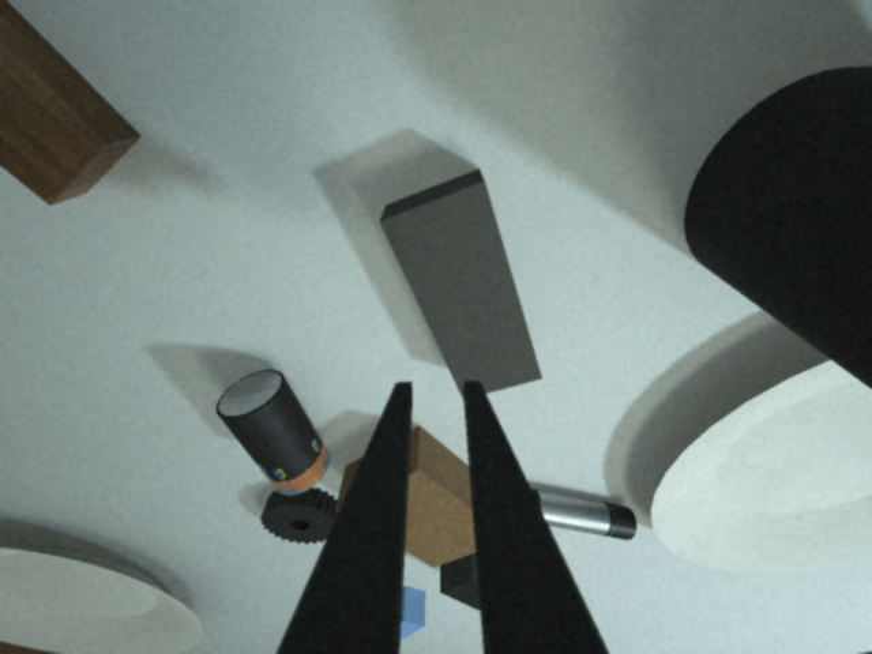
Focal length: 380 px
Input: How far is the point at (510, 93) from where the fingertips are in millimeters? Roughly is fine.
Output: 100 millimeters.
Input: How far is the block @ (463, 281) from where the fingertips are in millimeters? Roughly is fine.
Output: 49 millimeters.
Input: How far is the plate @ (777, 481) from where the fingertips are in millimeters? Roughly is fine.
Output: 265 millimeters.
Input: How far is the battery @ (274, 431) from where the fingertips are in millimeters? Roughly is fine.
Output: 105 millimeters.
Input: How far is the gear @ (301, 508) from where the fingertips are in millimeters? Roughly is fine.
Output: 186 millimeters.
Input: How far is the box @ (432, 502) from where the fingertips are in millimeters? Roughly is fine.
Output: 125 millimeters.
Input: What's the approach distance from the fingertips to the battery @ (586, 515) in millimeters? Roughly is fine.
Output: 48 millimeters.
